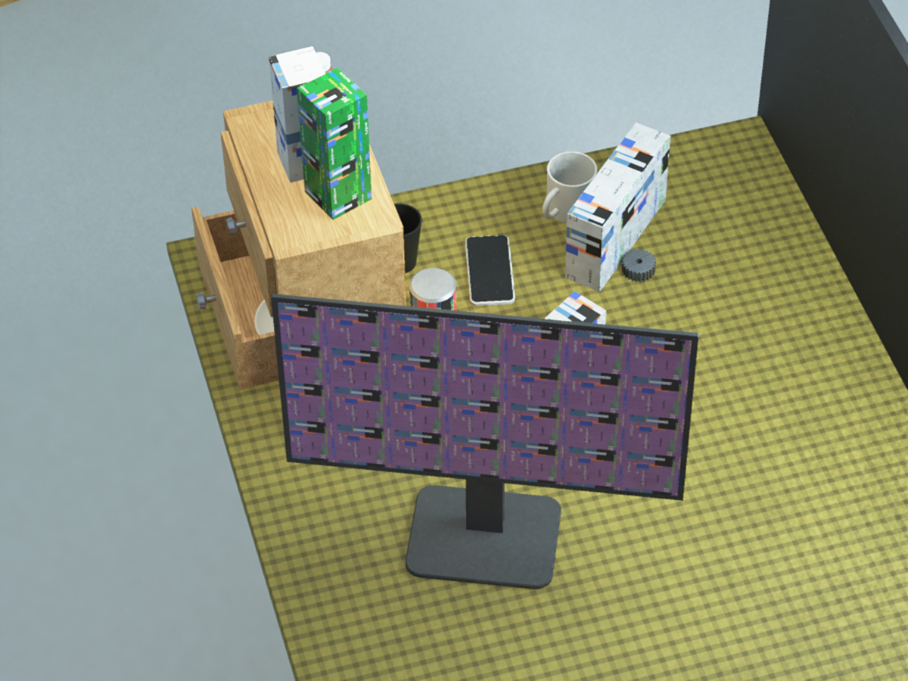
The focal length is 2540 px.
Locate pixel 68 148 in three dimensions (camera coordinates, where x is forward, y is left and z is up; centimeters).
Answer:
(556.6, 84.3, 42.0)

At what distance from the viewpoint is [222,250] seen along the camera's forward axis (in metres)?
4.146

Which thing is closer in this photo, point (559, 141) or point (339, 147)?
point (339, 147)

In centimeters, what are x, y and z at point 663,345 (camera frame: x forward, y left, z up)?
(342.6, -28.3, -0.7)

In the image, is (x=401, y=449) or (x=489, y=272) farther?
(x=489, y=272)

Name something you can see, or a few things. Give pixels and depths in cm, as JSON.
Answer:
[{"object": "gear", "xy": [639, 265], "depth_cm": 414.8}, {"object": "phone", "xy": [489, 270], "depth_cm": 416.2}]

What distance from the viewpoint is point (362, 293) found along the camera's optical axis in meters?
3.870

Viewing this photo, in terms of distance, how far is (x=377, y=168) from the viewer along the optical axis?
3883mm

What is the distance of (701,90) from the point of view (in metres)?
5.668

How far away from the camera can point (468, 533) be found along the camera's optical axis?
12.491 feet

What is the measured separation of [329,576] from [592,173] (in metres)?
0.885

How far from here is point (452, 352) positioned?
3.496 metres

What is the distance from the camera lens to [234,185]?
155.60 inches

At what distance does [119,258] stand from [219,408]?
4.694 feet

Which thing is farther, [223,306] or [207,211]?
[207,211]

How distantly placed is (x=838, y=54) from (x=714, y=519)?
2.481 feet

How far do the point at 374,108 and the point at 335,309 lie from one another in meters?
2.231

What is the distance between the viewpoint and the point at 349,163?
375.0 cm
